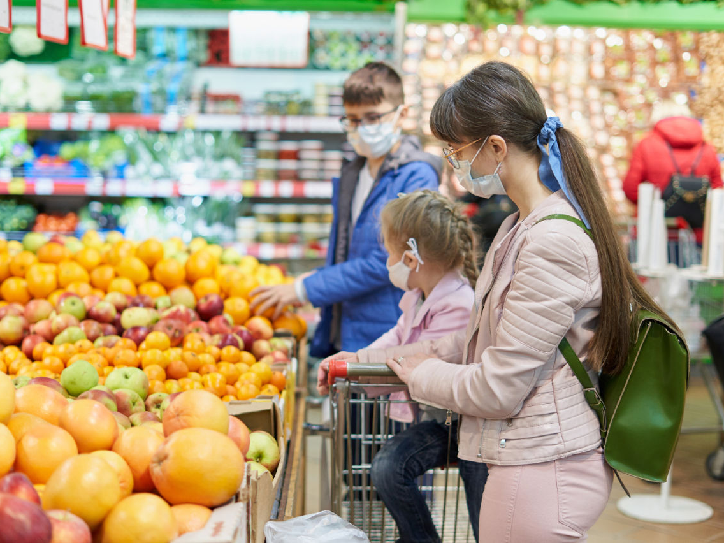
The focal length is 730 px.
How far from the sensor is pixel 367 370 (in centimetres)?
186

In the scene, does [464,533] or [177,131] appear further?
[177,131]

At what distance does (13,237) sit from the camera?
536cm

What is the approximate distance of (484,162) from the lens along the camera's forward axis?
1596 mm

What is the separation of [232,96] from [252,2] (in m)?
0.78

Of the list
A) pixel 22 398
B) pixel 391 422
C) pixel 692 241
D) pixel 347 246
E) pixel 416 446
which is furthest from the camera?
pixel 692 241

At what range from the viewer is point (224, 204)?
5207 mm

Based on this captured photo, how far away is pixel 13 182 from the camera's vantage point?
5.09 meters

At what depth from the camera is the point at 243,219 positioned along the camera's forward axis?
5.32m

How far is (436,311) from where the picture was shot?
7.10 ft

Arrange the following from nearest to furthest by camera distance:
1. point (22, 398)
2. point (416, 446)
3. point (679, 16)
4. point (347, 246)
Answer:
1. point (22, 398)
2. point (416, 446)
3. point (347, 246)
4. point (679, 16)

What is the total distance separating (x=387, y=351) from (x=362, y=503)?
19.0 inches

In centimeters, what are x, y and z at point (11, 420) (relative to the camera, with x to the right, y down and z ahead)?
(-67, 28, 138)

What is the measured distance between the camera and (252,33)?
18.1 feet

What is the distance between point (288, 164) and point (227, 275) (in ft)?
7.70

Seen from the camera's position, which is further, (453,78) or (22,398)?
(453,78)

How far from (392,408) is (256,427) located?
0.54 m

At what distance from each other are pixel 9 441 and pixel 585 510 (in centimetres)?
113

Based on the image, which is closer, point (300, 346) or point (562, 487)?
point (562, 487)

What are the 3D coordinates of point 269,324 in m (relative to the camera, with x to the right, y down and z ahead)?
(-0.37, 0.21, 2.95)

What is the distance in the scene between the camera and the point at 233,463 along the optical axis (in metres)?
1.27

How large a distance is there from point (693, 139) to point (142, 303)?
166 inches

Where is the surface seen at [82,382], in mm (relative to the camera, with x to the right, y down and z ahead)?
(-749, 298, 1953)
